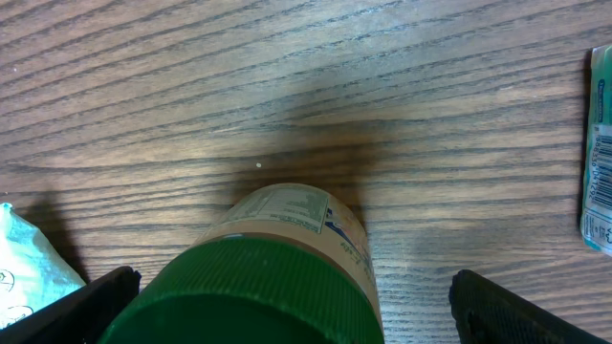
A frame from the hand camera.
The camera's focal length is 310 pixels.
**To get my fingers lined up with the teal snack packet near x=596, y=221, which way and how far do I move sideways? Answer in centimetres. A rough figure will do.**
right by 11

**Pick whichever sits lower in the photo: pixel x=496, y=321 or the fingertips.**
pixel x=496, y=321

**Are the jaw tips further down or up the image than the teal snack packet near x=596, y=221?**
down

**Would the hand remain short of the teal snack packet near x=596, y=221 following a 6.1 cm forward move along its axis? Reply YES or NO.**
NO

